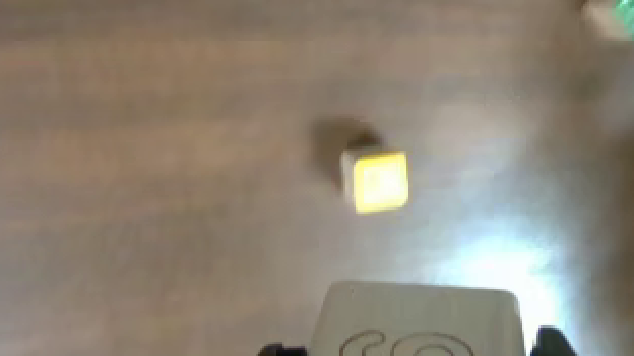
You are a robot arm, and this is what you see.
Question: What would you say the width of the yellow block near (381, 169) is? Measure in inches.
Answer: 1.3 inches

